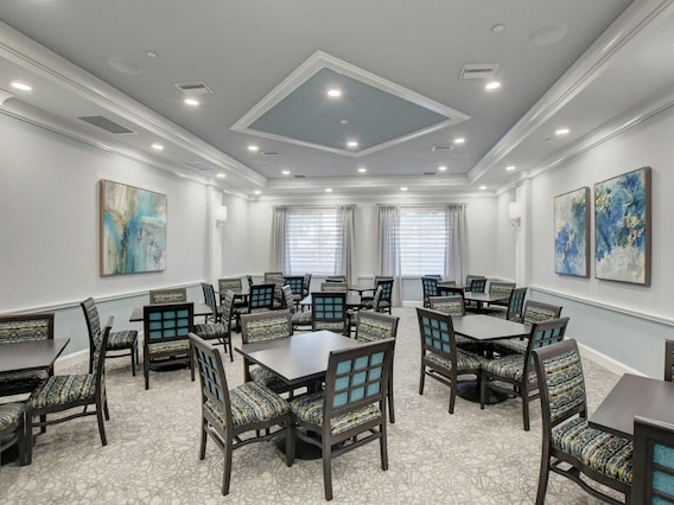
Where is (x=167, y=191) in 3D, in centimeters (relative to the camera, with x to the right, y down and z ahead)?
(-304, -110, 626)

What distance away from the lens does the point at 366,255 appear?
916cm

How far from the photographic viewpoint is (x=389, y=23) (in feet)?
8.64

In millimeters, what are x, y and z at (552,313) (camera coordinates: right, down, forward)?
(2268, 642, 3499)

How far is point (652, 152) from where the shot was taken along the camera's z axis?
3.45m

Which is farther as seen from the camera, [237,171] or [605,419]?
[237,171]

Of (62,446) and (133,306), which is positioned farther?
(133,306)

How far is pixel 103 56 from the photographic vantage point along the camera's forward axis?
318 cm

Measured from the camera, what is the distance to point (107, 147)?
4918 mm

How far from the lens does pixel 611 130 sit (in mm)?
3998

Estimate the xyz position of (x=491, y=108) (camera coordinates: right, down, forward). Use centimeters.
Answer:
(191, -178, 413)

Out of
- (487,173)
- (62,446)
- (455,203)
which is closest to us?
(62,446)

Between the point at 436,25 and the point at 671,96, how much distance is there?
2.45 metres

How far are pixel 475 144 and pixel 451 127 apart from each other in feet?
3.26

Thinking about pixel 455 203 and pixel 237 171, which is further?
pixel 455 203

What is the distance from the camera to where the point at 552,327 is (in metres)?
2.82

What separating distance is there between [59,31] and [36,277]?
2.69 metres

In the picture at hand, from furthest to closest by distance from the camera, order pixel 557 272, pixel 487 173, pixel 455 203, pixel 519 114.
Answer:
1. pixel 455 203
2. pixel 487 173
3. pixel 557 272
4. pixel 519 114

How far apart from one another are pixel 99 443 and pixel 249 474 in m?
1.34

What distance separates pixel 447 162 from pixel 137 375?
6.25 metres

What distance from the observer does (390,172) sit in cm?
767

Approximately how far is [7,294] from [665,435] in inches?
209

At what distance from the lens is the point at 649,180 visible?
3462 mm
